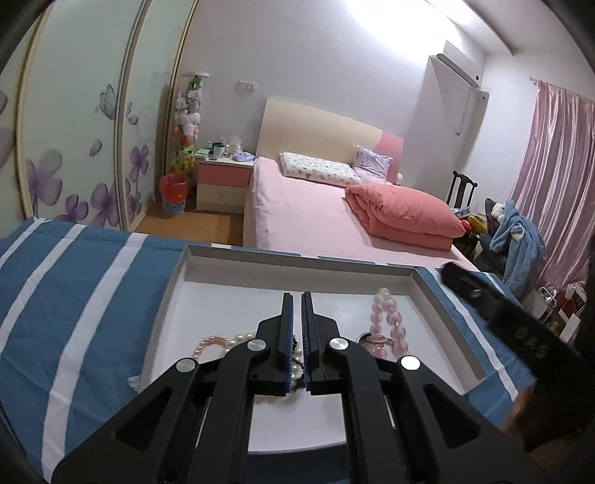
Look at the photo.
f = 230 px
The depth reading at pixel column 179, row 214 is 1.71 m.
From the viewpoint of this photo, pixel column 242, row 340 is 0.19 m away.
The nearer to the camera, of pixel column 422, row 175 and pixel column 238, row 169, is pixel column 238, row 169.
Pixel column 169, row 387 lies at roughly 0.05 m from the camera.
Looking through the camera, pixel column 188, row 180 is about 1.71 m away.
